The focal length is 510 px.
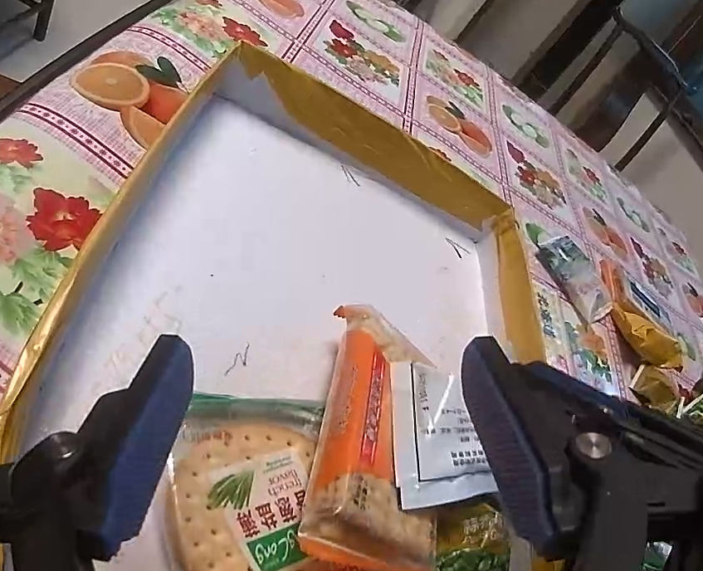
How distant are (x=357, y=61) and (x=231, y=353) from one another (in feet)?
1.143

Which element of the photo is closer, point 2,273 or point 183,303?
point 2,273

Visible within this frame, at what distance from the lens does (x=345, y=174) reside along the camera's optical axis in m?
0.329

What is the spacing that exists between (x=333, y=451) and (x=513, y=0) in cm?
239.7

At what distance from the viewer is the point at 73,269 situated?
14.4 cm

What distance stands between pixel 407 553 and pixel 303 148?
246mm

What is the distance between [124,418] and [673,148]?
2.084 metres

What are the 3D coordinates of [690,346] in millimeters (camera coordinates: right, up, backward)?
(424, -92, -540)

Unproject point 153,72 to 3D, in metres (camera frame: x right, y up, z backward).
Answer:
(-0.120, 0.126, -0.274)

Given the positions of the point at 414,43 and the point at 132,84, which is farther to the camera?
the point at 414,43

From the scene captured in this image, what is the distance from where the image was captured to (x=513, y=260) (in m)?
0.331

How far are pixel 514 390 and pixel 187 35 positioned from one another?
324mm

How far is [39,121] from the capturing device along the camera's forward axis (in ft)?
0.675

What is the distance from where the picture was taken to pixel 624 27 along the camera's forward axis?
1326 millimetres

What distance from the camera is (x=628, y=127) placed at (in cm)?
165.9

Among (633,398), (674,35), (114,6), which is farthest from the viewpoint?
(674,35)

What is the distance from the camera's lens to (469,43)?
7.134 ft

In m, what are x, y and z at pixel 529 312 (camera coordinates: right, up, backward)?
(0.108, -0.018, -0.297)

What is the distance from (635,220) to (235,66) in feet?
2.107

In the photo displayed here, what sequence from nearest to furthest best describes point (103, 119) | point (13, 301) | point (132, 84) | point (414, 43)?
1. point (13, 301)
2. point (103, 119)
3. point (132, 84)
4. point (414, 43)

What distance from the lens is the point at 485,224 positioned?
364 millimetres

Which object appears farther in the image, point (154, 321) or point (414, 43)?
point (414, 43)

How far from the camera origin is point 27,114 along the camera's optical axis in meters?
0.205
